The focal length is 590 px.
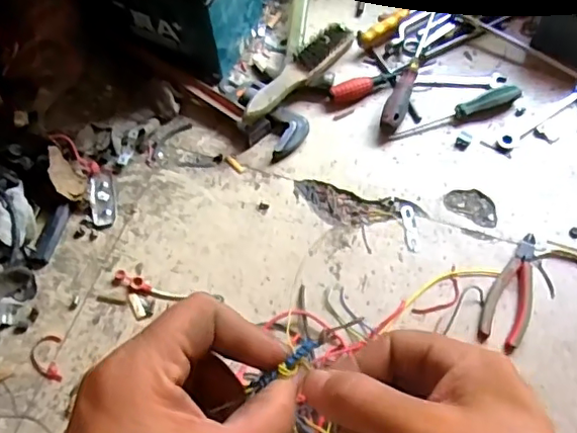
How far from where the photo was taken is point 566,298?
702 mm

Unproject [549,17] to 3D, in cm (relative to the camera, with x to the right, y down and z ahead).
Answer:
(37.7, -28.7, 84.6)

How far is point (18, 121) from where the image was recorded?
777mm

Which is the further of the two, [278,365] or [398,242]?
[398,242]

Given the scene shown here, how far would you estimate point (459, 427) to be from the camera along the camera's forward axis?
0.650 feet

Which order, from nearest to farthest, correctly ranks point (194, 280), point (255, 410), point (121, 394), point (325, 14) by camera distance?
point (121, 394)
point (255, 410)
point (194, 280)
point (325, 14)

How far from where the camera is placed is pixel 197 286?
73.4 centimetres

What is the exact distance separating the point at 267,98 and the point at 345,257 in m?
0.234

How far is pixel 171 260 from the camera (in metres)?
0.751

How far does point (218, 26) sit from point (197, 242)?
29.9 centimetres

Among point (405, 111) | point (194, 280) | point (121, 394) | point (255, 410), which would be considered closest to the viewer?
point (121, 394)

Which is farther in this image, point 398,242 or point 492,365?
point 398,242

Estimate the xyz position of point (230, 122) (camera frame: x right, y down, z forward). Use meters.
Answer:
(-0.081, -0.132, 0.829)

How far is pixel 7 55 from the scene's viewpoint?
81.2 cm

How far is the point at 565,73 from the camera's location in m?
0.857

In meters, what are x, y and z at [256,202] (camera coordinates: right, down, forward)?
(-0.043, -0.018, 0.785)

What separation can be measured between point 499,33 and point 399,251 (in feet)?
1.288

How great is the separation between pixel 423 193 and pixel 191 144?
0.330 meters

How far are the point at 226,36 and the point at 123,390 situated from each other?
0.715 meters

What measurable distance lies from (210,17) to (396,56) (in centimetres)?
28.7

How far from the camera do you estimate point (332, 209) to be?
2.564 ft

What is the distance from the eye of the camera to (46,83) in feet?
2.698
